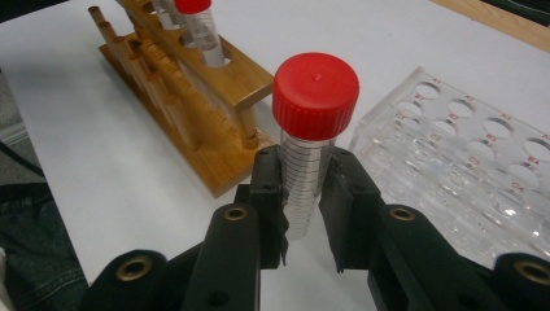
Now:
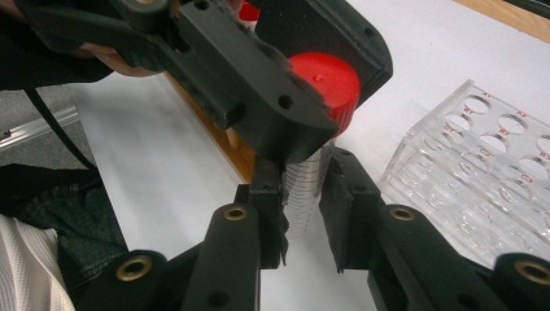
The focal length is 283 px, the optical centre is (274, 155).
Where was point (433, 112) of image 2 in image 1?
[385, 100]
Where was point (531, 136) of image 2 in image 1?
[478, 119]
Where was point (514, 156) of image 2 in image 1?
[463, 139]
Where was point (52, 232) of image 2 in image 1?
[0, 251]
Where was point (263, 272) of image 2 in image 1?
hidden
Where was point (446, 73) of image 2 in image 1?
[405, 62]
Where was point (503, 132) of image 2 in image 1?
[453, 117]
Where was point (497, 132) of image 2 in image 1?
[447, 117]
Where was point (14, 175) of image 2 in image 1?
out of view
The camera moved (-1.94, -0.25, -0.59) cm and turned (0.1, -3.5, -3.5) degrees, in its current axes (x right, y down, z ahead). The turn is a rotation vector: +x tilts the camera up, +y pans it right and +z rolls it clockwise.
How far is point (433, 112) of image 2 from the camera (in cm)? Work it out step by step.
In image 1: (385, 100)
Lens distortion: small
Corrected for the turn = (385, 100) rotated by (-0.1, 3.5, 3.5) degrees = (409, 107)
Shift in x = 409 − 433 = -24 px
Pixels from centre = 409 − 274 = 135 px
Depth = (focal length × move right − pixels from centre × move ahead) / shift = (283 × (-1.94) − 135 × (-0.59)) / (-24) = (-549.02 − (-79.65)) / (-24) = -469.37 / (-24) = 19.6 cm
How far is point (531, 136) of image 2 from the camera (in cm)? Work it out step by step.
In image 1: (478, 119)
Lens distortion: small
Corrected for the turn = (478, 119) rotated by (-0.1, 3.5, 3.5) degrees = (507, 131)
Shift in x = 507 − 531 = -24 px
Pixels from centre = 507 − 274 = 233 px
Depth = (focal length × move right − pixels from centre × move ahead) / shift = (283 × (-1.94) − 233 × (-0.59)) / (-24) = (-549.02 − (-137.47)) / (-24) = -411.55 / (-24) = 17.1 cm
